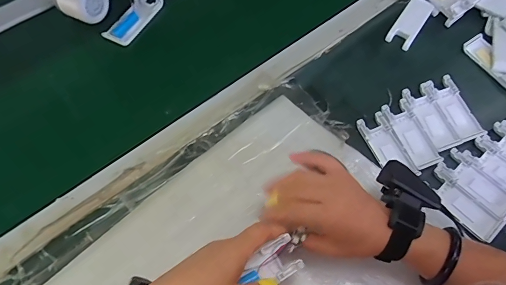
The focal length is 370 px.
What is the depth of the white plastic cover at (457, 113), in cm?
52.2
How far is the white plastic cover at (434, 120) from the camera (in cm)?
51.7
